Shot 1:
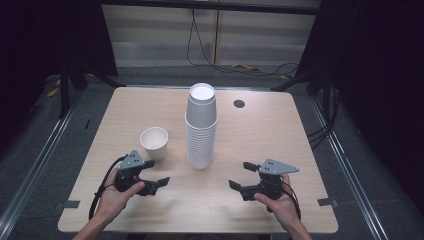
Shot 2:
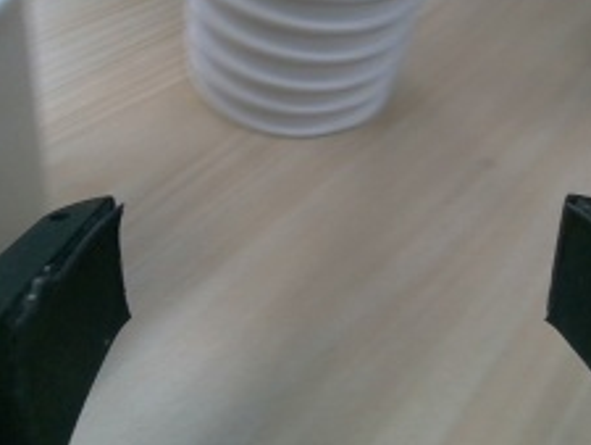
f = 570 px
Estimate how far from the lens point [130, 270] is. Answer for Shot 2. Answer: About 7.0 inches.
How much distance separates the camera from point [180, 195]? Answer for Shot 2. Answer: About 7.8 inches.
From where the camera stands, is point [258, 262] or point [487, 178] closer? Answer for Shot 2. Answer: Point [258, 262].
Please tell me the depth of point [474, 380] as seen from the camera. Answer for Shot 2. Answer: About 6.9 inches.
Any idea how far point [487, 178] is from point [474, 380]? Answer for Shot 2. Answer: About 3.3 inches.
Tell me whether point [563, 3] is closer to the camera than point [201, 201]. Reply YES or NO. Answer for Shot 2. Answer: NO.
